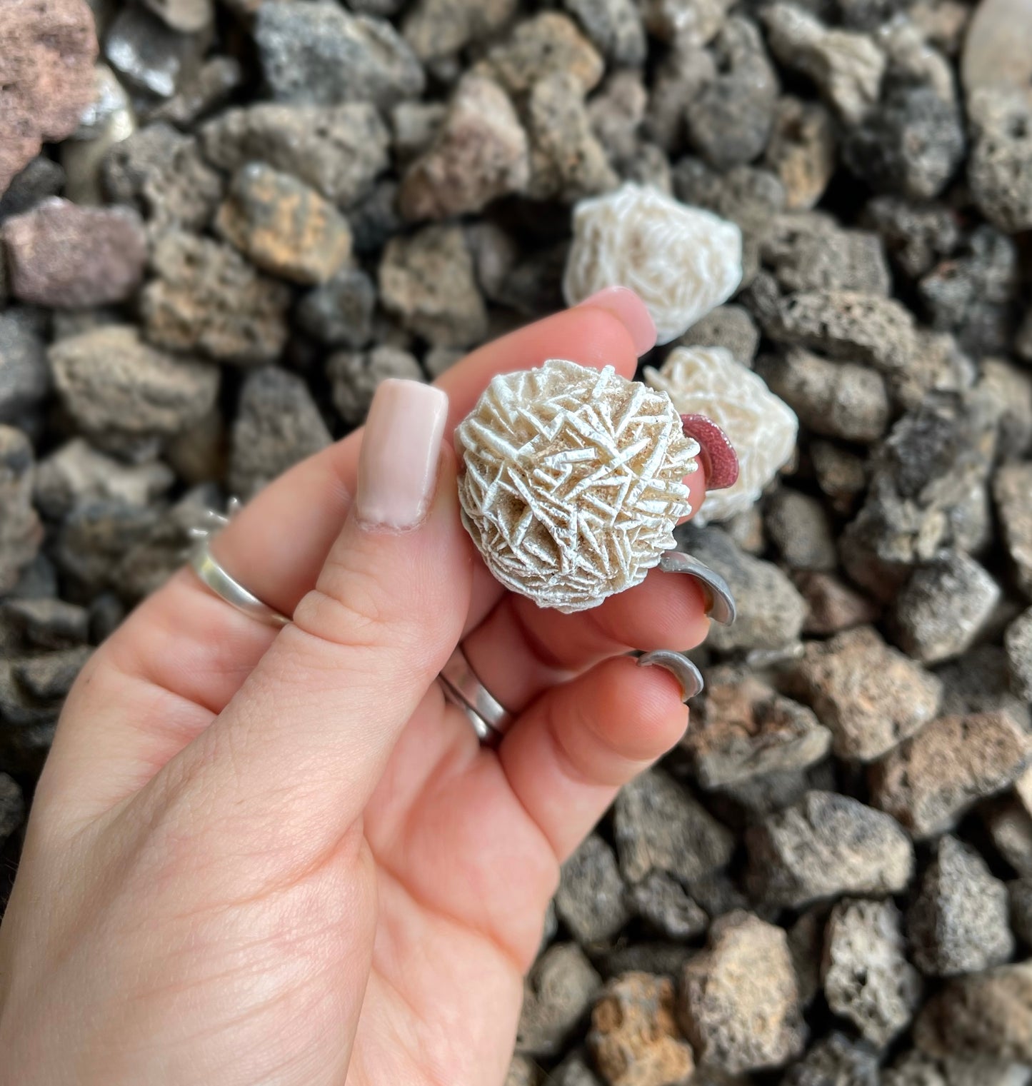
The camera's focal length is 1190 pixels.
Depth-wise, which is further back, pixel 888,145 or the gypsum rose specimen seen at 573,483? Pixel 888,145.
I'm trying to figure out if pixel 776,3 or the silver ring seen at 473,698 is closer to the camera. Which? The silver ring seen at 473,698.
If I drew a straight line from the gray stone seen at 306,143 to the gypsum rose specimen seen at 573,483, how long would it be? Approximately 9.6 centimeters.
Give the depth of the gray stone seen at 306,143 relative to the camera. Approximately 19.5 centimeters.
